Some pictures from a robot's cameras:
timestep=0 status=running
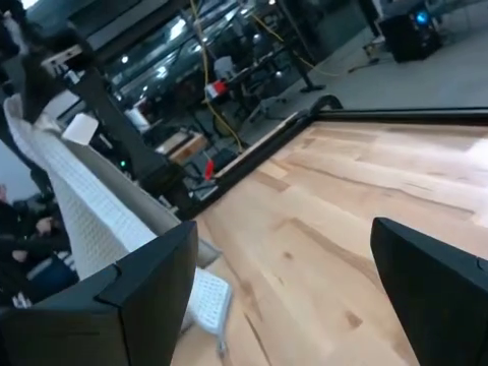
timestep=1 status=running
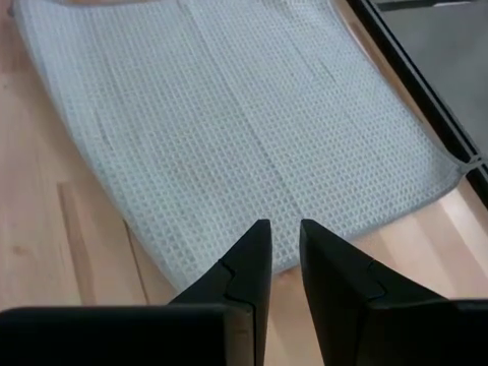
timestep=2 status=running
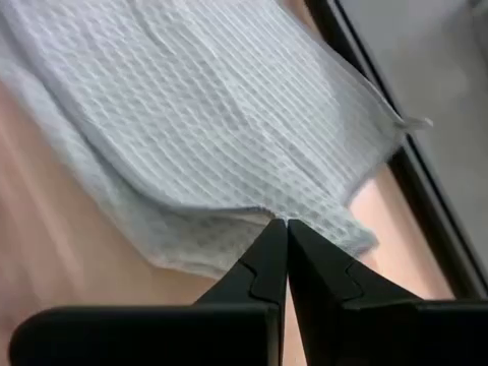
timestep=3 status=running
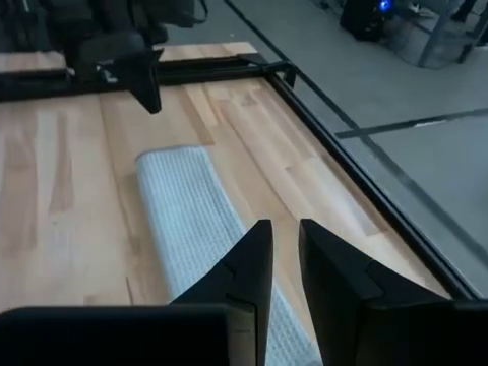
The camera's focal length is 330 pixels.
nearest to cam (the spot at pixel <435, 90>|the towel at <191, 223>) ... The towel at <191, 223>.
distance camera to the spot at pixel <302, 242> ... 0.100 meters.
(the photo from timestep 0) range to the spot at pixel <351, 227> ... 0.386 meters.
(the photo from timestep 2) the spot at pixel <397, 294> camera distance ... 0.059 meters.
